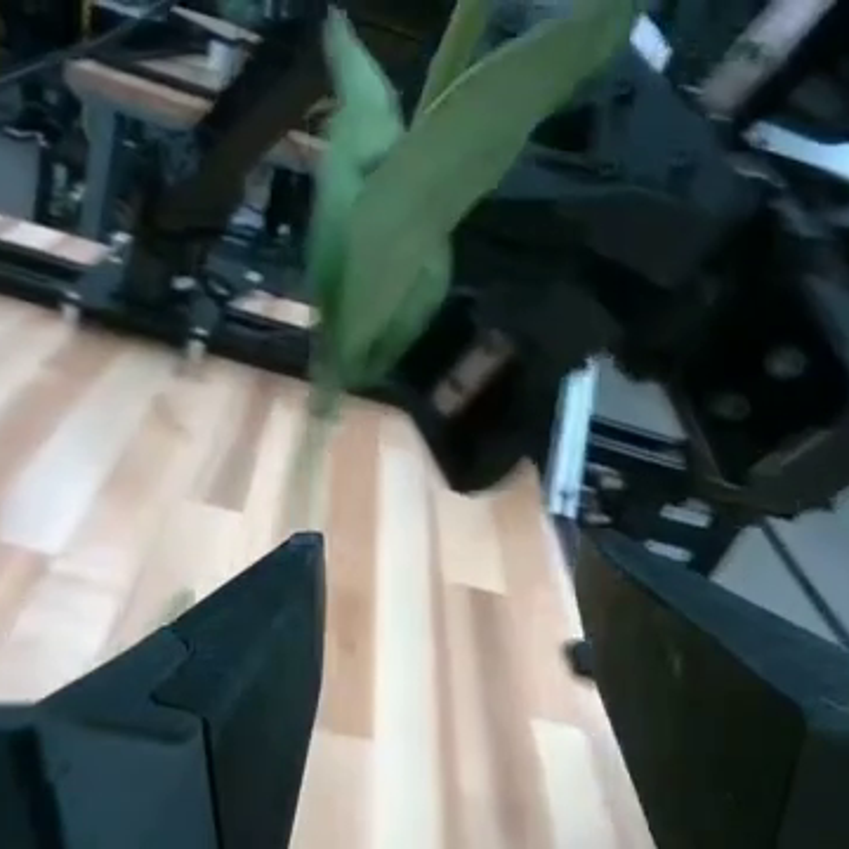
How should the TCP move, along its own three axes, to reach the leaf located at x=420, y=163? Answer in meters. -> 0.004 meters to the left; 0.054 meters up; 0.052 meters forward
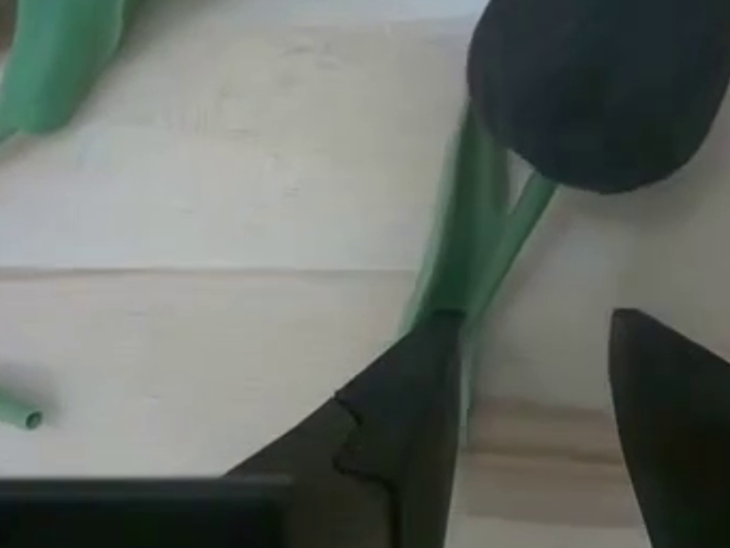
How should the TCP move, along its own three axes, to reach the dark tulip located at x=632, y=9? Answer in meters. -> 0.009 meters to the right; 0.050 meters up; 0.011 meters back
